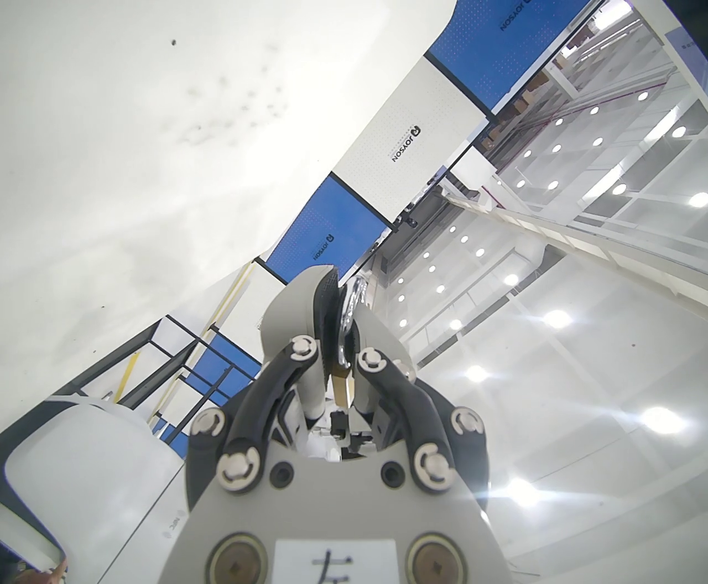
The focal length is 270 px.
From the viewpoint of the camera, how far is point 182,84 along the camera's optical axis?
0.124m

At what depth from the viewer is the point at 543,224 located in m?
8.532

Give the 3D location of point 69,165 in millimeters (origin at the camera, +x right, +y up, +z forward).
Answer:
(-120, 56, 107)

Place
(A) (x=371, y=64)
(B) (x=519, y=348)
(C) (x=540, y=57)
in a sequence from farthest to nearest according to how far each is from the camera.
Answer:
(B) (x=519, y=348) → (C) (x=540, y=57) → (A) (x=371, y=64)

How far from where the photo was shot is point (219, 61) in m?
0.131

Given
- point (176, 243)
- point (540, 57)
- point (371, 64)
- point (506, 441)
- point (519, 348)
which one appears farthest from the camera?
point (519, 348)

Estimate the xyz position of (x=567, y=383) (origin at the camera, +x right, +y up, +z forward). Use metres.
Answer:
(6.027, -2.439, 6.837)

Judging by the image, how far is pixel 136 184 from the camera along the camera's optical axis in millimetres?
150

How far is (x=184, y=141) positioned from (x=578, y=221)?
1148.5 cm

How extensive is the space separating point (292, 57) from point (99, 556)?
61.2 cm

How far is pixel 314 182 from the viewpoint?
550mm

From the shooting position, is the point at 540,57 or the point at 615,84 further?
the point at 615,84

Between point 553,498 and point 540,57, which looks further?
point 553,498

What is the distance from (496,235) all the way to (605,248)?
392.7 centimetres

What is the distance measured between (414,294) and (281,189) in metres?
11.492

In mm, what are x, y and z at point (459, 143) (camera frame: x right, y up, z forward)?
(1198, 1551, 2686)

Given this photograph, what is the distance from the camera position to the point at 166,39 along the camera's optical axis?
99mm

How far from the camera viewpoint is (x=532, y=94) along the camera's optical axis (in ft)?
35.773

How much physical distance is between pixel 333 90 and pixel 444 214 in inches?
518.57

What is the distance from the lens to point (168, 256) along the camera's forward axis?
0.847ft

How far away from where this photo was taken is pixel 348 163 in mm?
3008

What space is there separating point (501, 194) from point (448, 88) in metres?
9.323

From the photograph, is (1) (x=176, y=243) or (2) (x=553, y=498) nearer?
(1) (x=176, y=243)
